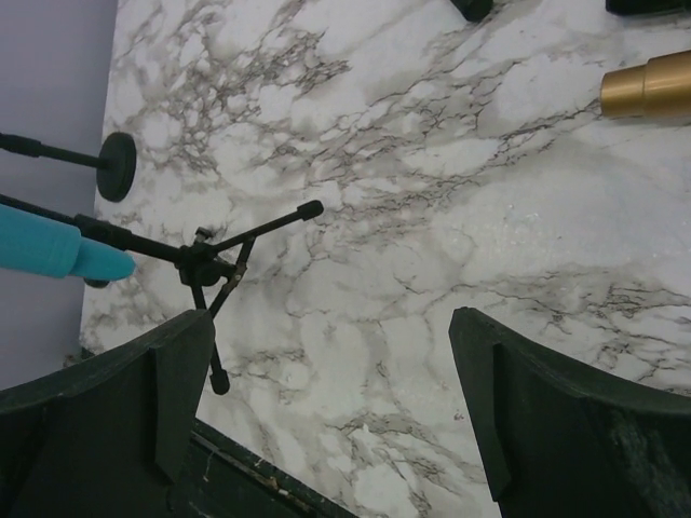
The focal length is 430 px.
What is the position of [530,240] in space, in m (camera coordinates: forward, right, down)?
(0.271, 0.117, -0.014)

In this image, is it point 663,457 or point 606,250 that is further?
point 606,250

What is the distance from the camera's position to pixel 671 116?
22.1cm

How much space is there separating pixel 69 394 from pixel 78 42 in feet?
2.840

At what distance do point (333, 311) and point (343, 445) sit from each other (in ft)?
0.368

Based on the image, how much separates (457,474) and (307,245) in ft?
0.734

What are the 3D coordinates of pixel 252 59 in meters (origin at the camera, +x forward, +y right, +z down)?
(0.468, -0.107, -0.224)

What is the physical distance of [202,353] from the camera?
0.448 ft

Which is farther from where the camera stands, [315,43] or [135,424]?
[315,43]

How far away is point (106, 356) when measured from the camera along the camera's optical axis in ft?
0.321

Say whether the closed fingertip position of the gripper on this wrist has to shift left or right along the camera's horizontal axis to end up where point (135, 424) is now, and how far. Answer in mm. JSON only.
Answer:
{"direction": "left", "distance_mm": 42}

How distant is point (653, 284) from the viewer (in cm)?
22.9

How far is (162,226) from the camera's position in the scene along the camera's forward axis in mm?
569

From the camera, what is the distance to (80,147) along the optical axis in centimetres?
73.5

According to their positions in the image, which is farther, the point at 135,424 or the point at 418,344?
the point at 418,344

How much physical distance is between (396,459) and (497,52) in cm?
30.5

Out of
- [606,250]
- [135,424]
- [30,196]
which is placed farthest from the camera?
[30,196]

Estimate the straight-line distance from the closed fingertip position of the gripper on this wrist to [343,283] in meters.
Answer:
0.216

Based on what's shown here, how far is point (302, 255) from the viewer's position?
399 mm

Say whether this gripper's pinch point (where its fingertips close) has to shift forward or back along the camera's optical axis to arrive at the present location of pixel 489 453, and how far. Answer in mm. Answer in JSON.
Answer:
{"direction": "back", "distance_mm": 38}

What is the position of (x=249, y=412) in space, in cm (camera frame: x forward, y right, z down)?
(43.2, -10.1, 15.5)

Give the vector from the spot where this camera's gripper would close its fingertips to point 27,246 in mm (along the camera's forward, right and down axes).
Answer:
(75, -165, -28)

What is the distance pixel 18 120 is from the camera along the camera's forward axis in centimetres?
66.9

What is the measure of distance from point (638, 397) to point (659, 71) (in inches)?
8.43

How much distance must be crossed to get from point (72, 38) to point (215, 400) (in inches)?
26.44

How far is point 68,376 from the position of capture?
86mm

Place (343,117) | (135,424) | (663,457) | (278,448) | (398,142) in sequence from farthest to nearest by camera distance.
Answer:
(278,448)
(343,117)
(398,142)
(135,424)
(663,457)
